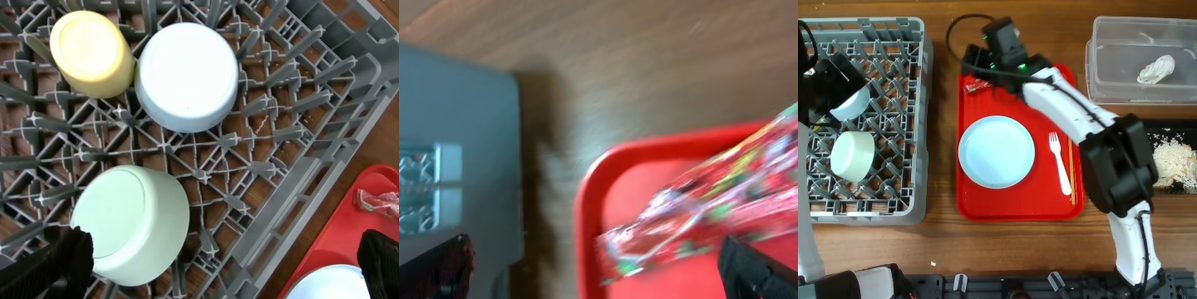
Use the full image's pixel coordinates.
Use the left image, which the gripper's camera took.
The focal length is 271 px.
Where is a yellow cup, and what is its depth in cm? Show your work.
Position in the image: (90, 50)
Edges: (61, 71), (123, 36)
Apparent span = √((123 − 61)² + (71 − 36)²) = 71 px
Physical span ≈ 5.8 cm
Depth = focal length × physical span / apparent span = 271 × 5.8 / 71 = 22.1 cm
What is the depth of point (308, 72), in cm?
38.8
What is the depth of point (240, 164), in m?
0.36
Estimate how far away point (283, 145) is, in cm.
38.4
